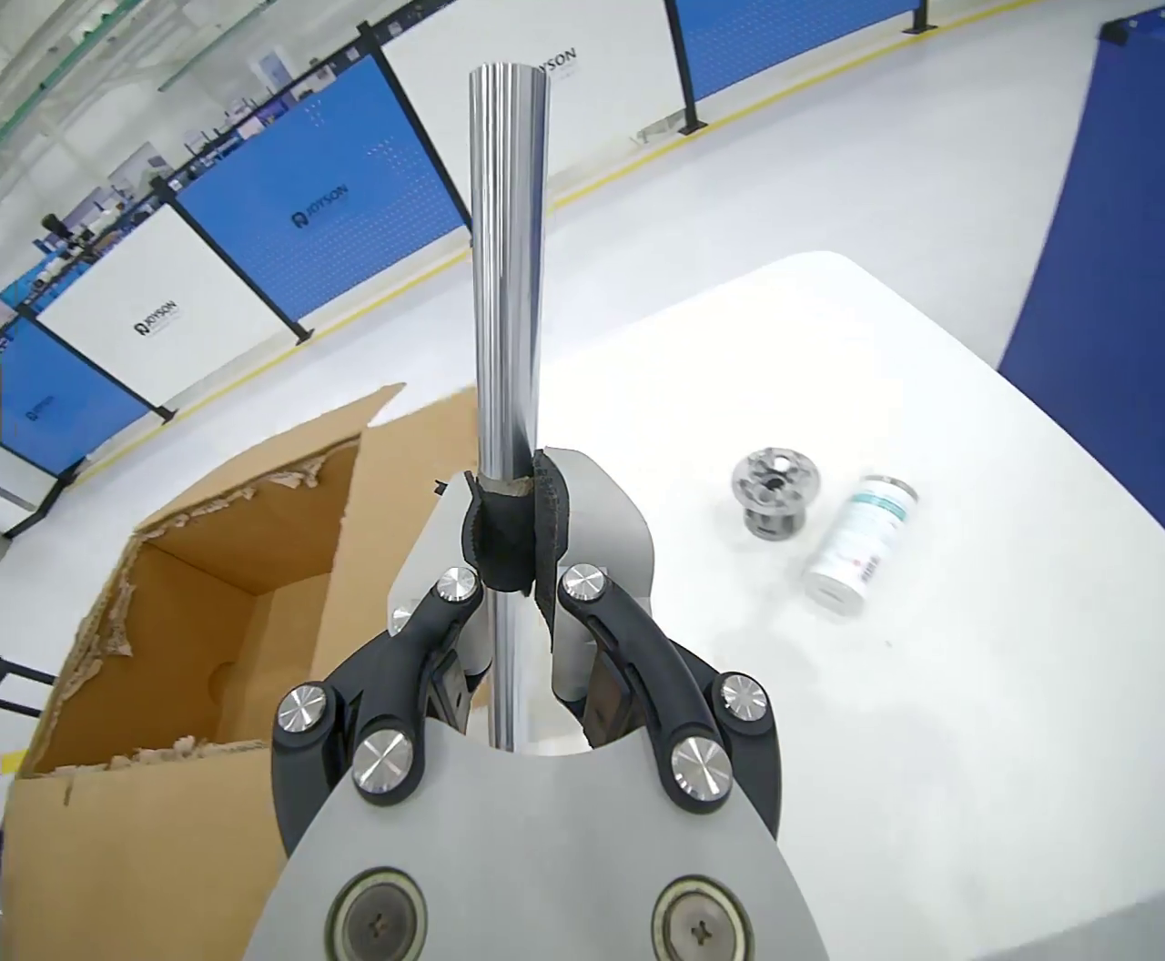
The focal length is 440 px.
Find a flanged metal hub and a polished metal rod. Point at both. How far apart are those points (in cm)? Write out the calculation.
Flanged metal hub: pixel (776, 492), depth ≈ 29.8 cm
Polished metal rod: pixel (509, 273), depth ≈ 10.4 cm
Difference in the image plane ≈ 17.5 cm
Depth difference = 29.8 - 10.4 = 19.4 cm
Straight-line distance = √(difference in the image plane² + depth difference²) = √(17.5² + 19.4²) = 26.1 cm
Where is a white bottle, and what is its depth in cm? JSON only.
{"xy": [860, 545], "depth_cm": 27.1}
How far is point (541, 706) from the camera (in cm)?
31.4
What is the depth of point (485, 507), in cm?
12.0
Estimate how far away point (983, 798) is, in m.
0.204
